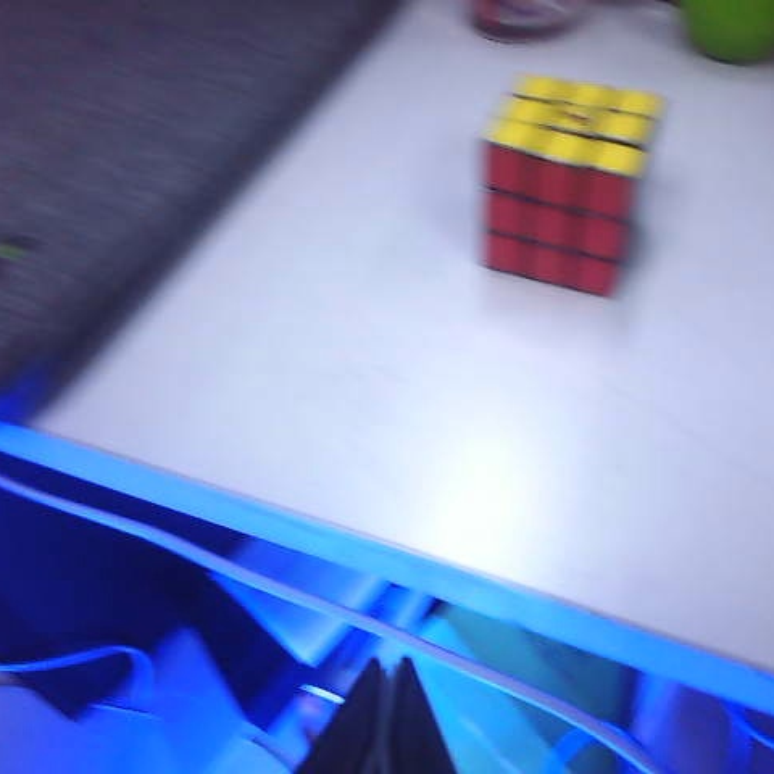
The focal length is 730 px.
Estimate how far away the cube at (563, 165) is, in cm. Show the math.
True size ~ 7.8 cm
Edges: (535, 277), (584, 83)
Size in pixels = sqrt((584 - 535)**2 + (277 - 83)**2) = 200 px
Distance = focal length * true size / size in pixels = 730 * 7.8 / 200 = 28.5 cm
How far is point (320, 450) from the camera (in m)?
0.245
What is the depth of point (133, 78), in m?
0.371
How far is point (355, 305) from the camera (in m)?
0.291
